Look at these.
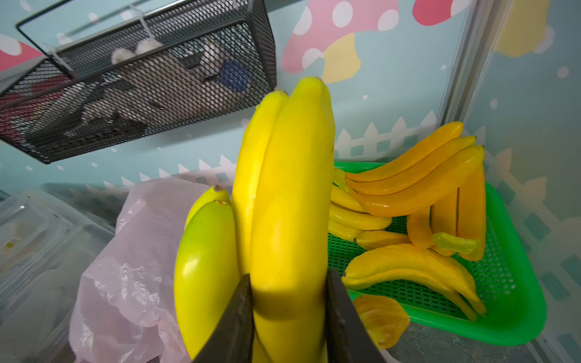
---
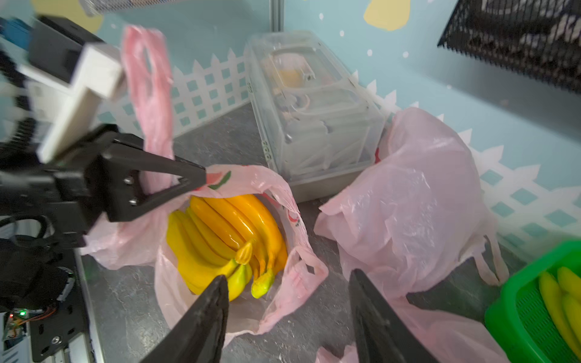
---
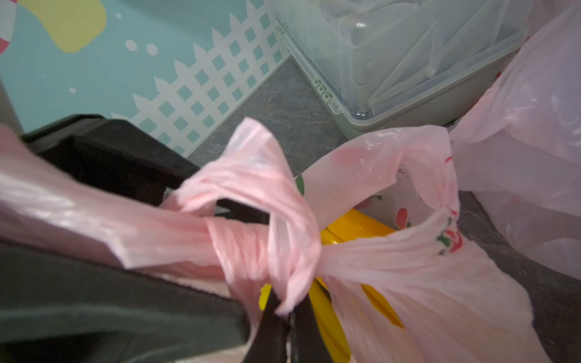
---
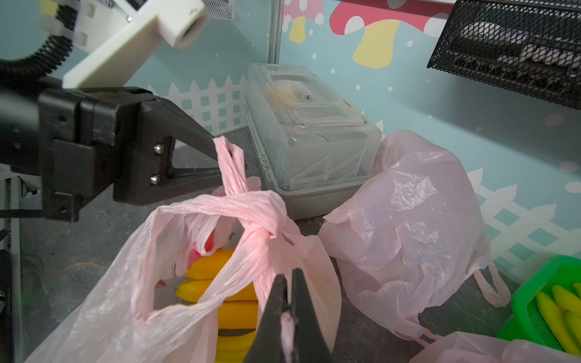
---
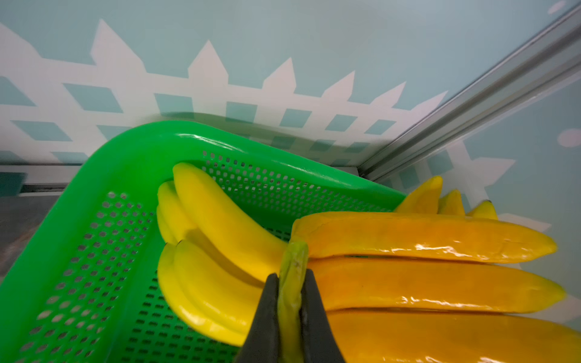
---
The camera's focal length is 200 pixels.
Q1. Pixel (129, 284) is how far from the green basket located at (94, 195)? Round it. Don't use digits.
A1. Four inches.

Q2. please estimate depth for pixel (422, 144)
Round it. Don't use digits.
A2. Twelve inches.

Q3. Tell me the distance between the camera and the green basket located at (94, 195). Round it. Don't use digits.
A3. Six inches.

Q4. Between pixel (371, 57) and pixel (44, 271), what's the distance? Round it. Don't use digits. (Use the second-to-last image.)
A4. Thirty-two inches.

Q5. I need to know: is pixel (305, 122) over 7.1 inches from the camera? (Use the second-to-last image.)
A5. Yep.

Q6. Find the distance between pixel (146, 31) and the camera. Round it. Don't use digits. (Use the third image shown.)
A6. Eighteen inches.

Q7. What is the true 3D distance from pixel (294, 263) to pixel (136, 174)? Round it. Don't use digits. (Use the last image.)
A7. Six inches.

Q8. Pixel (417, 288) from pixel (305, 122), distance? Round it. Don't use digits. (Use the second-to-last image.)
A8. Eleven inches.

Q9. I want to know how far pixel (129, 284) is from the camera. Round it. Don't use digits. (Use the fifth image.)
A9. Eight inches.

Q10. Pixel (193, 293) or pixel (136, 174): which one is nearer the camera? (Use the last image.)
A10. Pixel (193, 293).

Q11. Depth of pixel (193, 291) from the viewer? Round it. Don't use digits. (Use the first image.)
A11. Four inches.

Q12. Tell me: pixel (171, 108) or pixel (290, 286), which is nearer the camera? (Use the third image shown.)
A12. Pixel (290, 286).

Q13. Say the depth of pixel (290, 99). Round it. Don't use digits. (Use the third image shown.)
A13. Twenty-two inches.

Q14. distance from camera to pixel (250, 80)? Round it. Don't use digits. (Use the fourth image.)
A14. Twenty-three inches.

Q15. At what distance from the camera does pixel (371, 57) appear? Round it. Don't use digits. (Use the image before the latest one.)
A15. Twenty-two inches.

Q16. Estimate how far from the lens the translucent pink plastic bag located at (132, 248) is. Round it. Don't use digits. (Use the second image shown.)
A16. Eight inches.

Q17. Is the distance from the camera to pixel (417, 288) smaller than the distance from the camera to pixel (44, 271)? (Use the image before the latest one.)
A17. Yep.

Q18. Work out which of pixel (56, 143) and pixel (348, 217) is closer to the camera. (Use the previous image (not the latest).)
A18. Pixel (56, 143).

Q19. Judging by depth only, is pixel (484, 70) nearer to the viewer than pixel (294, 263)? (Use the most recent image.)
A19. Nope.

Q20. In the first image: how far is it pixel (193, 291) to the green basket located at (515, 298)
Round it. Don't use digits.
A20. Fifteen inches.

